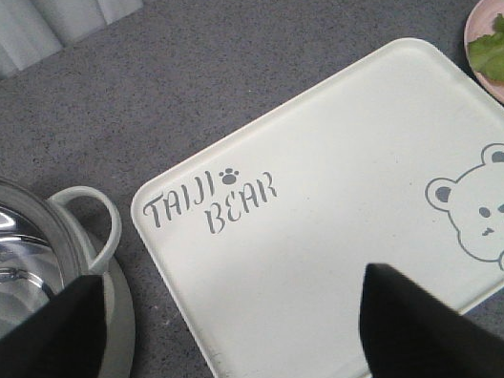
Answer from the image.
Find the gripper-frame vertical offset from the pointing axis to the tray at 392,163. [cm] 9 centimeters down
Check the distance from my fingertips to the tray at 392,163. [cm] approximately 40 centimeters
